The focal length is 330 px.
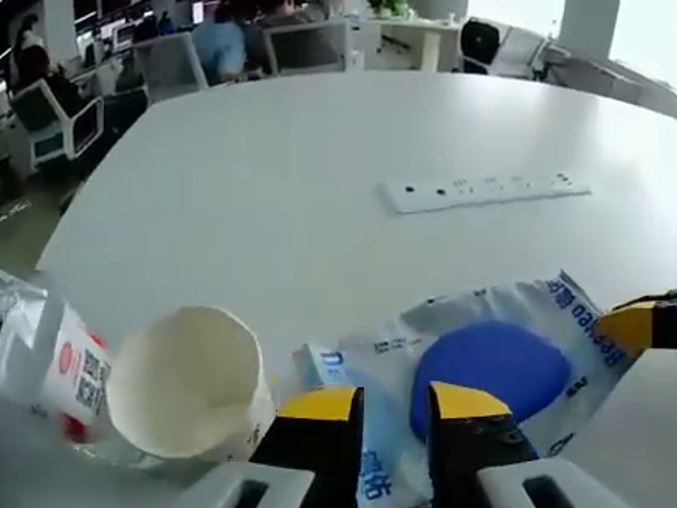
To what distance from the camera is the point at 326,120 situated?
19.60 inches

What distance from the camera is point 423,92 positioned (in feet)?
2.029

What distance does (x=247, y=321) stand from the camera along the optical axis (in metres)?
0.230

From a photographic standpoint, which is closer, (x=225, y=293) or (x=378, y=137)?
(x=225, y=293)

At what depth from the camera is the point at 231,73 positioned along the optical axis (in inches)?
57.73

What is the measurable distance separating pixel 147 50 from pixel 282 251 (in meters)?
1.769

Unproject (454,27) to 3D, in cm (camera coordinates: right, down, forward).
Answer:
(102.1, -215.0, 240.5)

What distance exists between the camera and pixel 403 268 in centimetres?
26.1

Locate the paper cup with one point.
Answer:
[188,384]

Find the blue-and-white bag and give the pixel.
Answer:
(507, 364)

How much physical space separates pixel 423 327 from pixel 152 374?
0.536 ft

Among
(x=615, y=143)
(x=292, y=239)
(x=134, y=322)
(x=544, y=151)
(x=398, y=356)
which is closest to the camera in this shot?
(x=398, y=356)

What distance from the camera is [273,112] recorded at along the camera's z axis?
540mm

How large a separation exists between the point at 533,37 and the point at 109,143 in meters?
3.031

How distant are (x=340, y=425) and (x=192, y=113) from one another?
675 millimetres

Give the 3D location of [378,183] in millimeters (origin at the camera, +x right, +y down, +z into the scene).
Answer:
(44, -78, 354)

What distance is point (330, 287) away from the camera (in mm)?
250

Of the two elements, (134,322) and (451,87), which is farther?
(451,87)

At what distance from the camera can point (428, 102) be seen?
22.09 inches

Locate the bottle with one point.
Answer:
[19, 324]

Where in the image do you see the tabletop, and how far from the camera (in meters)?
(321, 161), 0.393 meters
